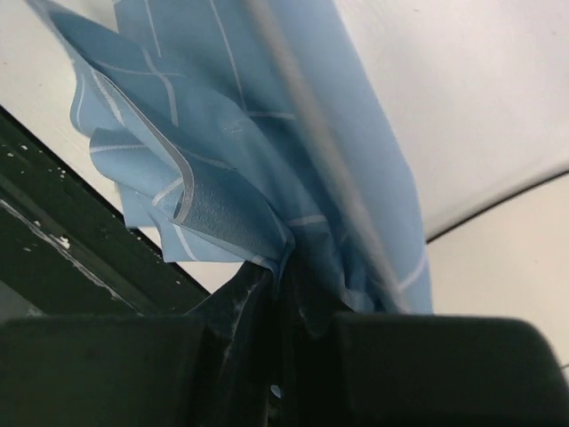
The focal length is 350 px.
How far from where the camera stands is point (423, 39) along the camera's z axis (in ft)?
0.92

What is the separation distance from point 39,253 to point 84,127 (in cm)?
13.6

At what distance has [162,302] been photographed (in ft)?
1.15

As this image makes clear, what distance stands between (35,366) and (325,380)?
2.8 centimetres

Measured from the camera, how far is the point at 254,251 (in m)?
0.12

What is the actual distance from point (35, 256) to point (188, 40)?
0.25 metres

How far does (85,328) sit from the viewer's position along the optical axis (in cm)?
3.3

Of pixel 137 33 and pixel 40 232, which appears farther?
pixel 40 232

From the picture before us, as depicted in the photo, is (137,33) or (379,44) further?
(379,44)

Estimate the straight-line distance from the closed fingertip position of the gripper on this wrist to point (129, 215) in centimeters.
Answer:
20.4

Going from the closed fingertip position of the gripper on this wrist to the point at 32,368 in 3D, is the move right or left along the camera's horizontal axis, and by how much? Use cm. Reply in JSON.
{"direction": "left", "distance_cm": 1.9}

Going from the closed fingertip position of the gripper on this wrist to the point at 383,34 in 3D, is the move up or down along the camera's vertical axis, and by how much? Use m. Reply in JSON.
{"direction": "up", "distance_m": 0.161}

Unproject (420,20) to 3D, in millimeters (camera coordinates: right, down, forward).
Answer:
(111, -152, 276)

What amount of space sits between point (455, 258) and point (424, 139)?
12.4cm

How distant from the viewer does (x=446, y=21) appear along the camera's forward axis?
0.28m

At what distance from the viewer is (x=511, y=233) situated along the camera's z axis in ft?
1.10

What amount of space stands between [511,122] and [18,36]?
0.42 meters

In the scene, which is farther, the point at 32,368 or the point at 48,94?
the point at 48,94

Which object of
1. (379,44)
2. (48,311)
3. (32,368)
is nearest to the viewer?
(32,368)

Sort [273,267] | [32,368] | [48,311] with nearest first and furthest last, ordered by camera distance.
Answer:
[32,368] → [273,267] → [48,311]

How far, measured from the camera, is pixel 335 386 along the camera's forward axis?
0.03 meters

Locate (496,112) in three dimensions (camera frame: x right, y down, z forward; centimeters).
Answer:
(18.7, -8.6, 30.1)

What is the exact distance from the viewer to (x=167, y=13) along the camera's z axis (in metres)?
0.25

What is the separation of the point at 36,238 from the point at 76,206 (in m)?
0.05

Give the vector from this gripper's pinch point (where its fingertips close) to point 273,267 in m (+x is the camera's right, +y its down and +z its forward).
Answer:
(-0.001, 0.000, -0.031)

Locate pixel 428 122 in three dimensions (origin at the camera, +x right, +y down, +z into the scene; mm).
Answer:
(127, -77, 302)

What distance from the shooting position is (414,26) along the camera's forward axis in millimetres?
277
